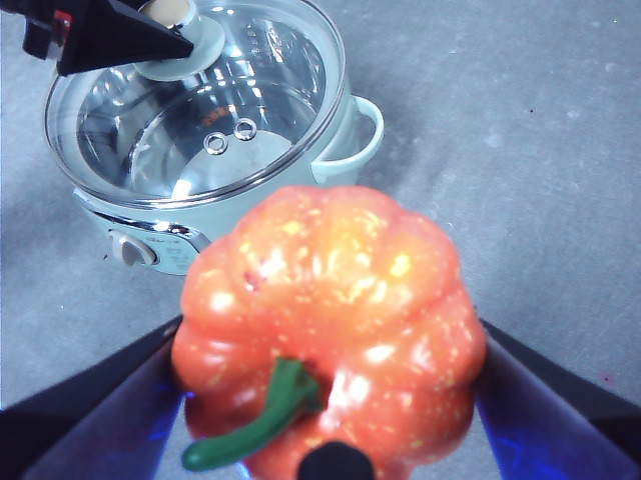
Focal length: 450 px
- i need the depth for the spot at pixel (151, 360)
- 9 centimeters
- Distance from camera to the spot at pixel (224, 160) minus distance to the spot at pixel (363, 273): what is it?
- 36 centimeters
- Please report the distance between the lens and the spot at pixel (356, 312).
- 9 centimeters
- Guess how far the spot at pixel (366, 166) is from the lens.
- 47 centimeters
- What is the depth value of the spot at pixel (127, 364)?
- 8 centimeters
